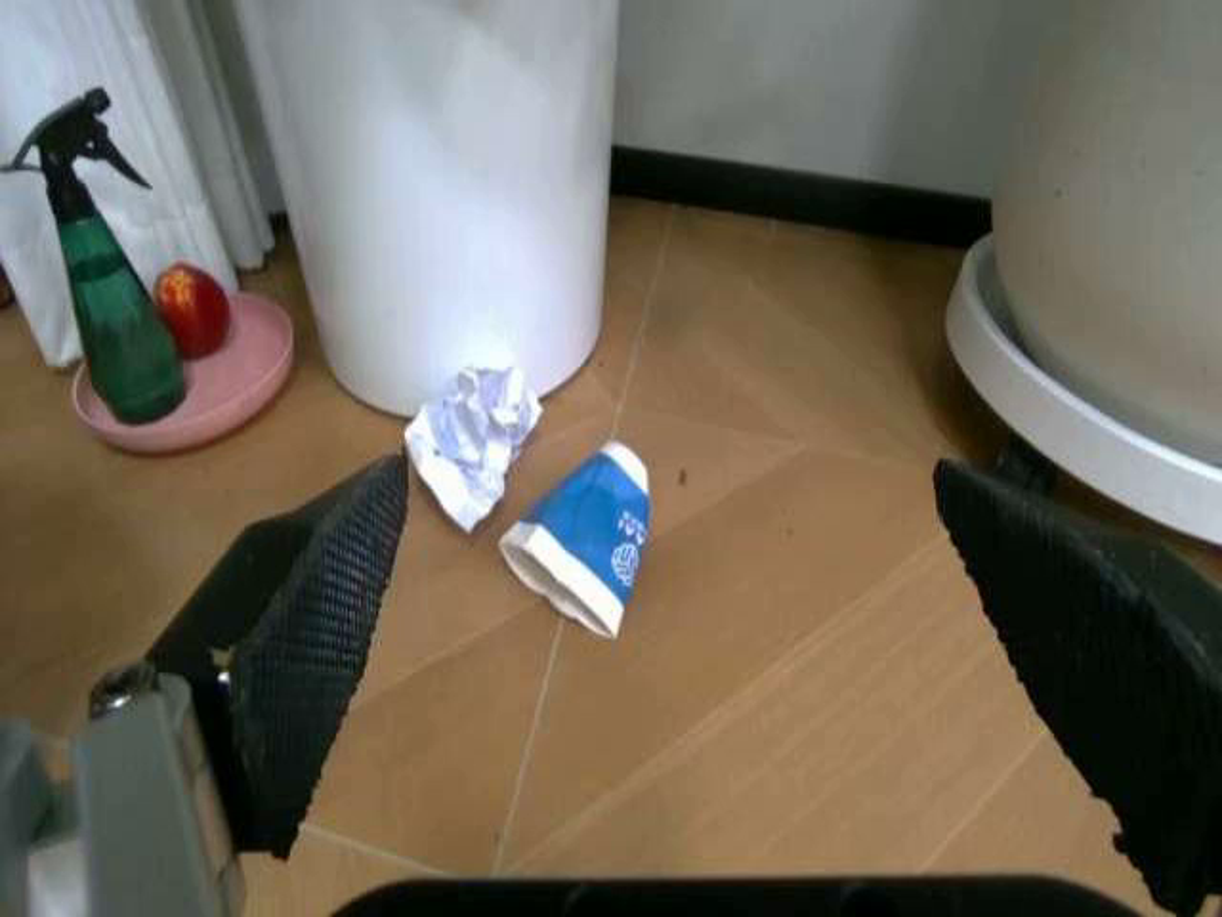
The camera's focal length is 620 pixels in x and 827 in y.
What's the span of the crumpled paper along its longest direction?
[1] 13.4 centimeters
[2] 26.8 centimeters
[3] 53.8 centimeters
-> 1
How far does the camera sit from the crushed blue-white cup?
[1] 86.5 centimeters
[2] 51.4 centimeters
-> 2
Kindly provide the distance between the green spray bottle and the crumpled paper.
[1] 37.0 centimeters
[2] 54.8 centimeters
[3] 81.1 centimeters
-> 1
